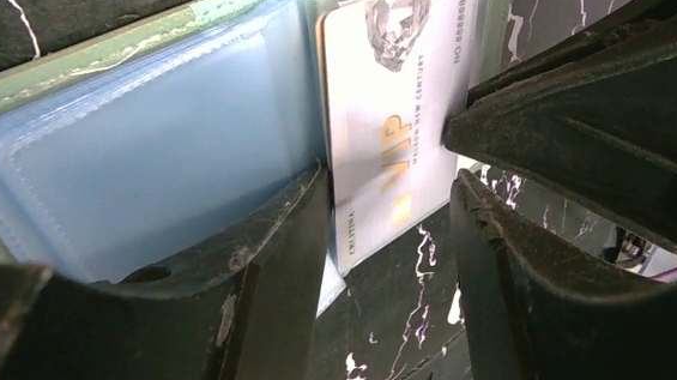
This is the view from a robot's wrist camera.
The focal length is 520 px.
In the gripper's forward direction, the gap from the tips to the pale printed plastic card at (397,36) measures 1 inch.
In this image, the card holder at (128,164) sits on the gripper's left.
